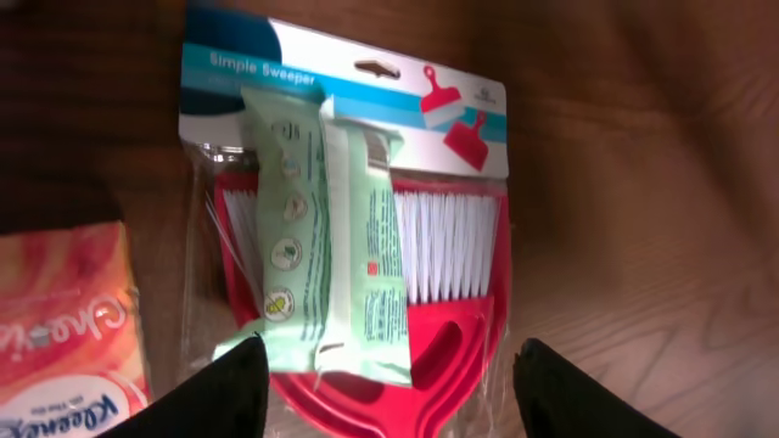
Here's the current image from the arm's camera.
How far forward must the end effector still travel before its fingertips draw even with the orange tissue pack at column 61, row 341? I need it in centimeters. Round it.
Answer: 3cm
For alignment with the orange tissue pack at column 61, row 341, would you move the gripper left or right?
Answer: left
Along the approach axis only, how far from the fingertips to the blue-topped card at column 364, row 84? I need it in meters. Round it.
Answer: 0.16m
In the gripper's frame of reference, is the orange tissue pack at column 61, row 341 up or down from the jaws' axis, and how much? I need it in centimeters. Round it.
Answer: 3cm down
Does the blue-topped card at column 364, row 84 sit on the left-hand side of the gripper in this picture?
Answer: yes
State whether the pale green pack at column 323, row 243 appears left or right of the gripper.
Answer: left
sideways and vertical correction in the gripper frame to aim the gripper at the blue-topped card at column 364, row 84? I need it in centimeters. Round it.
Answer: 2cm left, 4cm up
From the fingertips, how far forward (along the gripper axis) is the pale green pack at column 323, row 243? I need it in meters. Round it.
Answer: 0.08m
